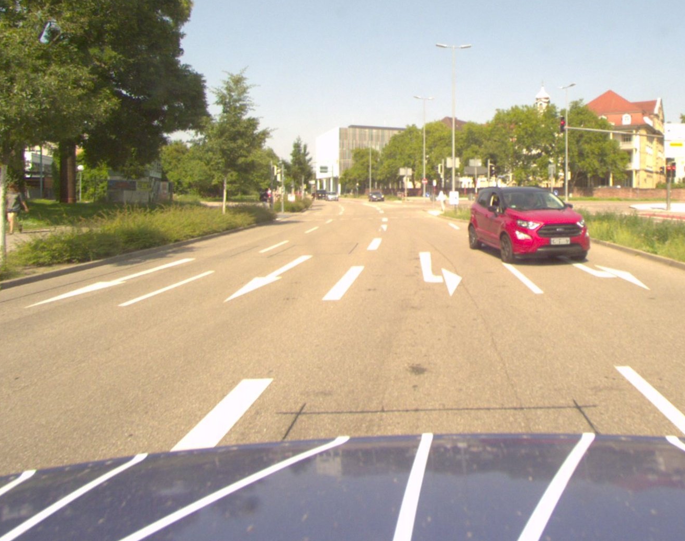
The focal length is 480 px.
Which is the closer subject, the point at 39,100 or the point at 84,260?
the point at 39,100

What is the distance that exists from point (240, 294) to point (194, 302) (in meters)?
0.73

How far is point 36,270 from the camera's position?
11692 millimetres

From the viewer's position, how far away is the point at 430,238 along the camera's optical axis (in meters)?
15.7

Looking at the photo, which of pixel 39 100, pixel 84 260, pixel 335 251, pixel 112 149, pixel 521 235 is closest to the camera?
pixel 521 235

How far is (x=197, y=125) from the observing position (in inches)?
858

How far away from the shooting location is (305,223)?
25.4 metres

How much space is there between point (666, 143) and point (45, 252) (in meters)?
33.9

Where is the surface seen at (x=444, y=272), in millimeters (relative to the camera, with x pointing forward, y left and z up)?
(9594, -2147, -39)

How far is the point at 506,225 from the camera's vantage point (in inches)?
377

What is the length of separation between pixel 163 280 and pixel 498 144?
73205 millimetres

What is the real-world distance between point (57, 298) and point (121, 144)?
1755cm

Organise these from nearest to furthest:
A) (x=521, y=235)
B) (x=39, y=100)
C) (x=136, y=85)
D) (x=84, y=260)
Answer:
(x=521, y=235) < (x=39, y=100) < (x=84, y=260) < (x=136, y=85)

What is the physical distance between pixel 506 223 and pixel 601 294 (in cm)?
301

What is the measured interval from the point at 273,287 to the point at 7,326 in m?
3.64

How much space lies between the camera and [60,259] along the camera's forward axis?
11835 mm

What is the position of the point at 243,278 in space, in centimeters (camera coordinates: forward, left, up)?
(1025, 186, -10)

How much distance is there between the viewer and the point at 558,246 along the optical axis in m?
9.17

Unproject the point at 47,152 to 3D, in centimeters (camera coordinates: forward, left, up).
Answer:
(1055, 575, 246)

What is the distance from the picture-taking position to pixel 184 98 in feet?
75.8

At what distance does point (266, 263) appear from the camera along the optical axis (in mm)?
12254

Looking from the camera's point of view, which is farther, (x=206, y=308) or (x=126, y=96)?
(x=126, y=96)

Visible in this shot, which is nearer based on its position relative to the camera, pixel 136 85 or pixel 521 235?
pixel 521 235
